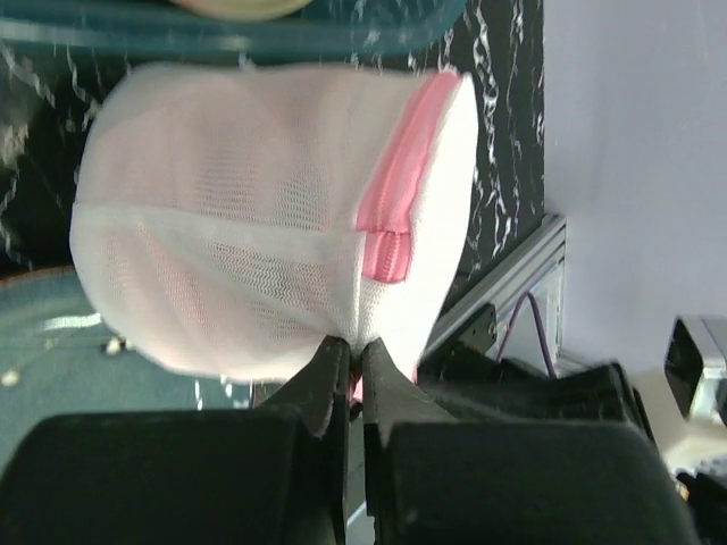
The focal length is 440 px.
**Let me know whether point <543, 125> is farther from the camera than 20 cm. Yes or no?**
yes

**Please identify which of point <676, 445> and point <495, 275> is nearest the camera.**
point <676, 445>

**Would point <531, 254> be farther from the viewpoint than point <373, 47>? Yes or no?**
yes

**What is the depth value of point <701, 60>? A rough figure will do.**
46 cm

**Find the depth of point <515, 311>. A rough figure will do.**
62 cm

**How long would a straight line from point <701, 60> to point <676, 445> be? A rough figure will do.**
44 cm

